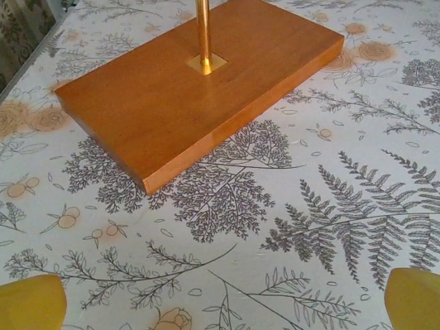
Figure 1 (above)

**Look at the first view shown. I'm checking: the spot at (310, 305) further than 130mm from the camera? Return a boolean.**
True

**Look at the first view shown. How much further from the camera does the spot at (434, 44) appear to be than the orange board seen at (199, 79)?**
Roughly 44mm.

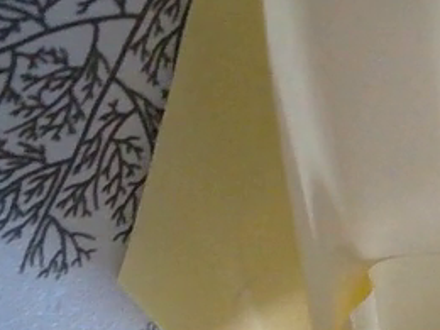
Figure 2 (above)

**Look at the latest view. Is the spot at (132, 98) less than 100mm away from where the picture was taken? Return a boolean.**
True

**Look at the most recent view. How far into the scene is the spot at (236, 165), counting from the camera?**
Roughly 91mm.

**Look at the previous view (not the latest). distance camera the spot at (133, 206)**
Roughly 202mm.

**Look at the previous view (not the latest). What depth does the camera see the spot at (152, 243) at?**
Roughly 186mm.

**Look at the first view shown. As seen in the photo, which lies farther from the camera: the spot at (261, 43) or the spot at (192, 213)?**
The spot at (261, 43).

